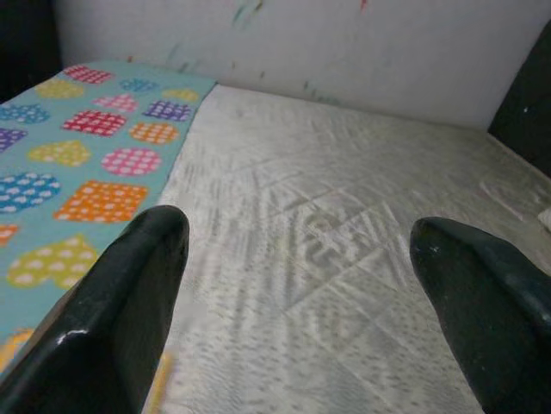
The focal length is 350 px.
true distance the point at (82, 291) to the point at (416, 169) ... 1.077 m.
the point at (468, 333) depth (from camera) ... 0.076 m.
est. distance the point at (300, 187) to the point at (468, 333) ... 0.743 m.
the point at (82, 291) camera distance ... 0.062 m.
